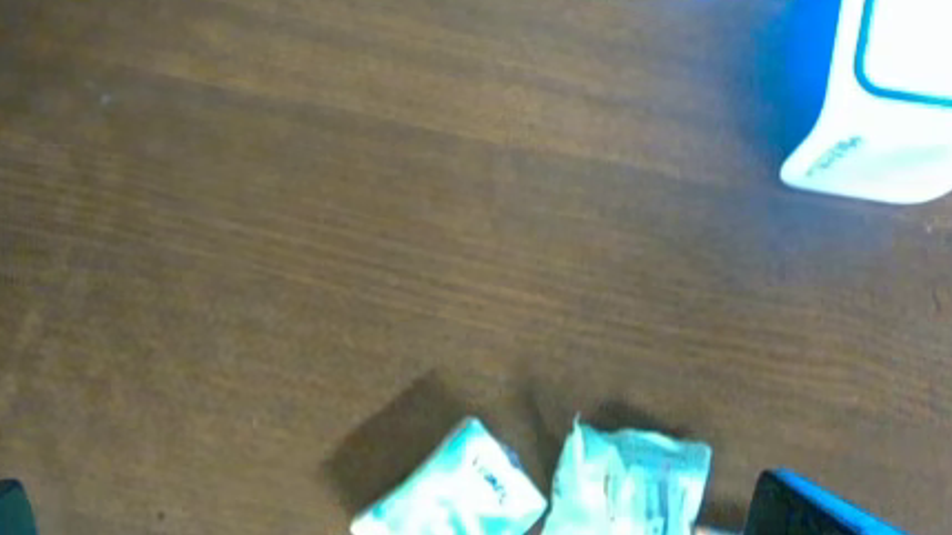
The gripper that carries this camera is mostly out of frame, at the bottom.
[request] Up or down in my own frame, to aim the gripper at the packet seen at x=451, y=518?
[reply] down
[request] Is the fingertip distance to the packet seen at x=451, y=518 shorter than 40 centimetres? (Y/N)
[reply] Y
